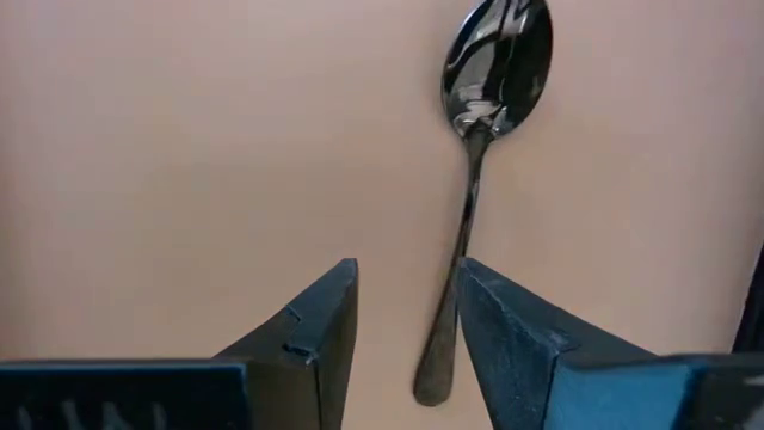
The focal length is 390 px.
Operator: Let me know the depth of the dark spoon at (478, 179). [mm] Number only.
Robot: 167
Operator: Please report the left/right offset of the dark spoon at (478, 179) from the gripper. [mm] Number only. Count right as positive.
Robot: 31
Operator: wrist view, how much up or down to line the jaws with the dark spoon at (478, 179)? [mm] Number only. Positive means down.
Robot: -10
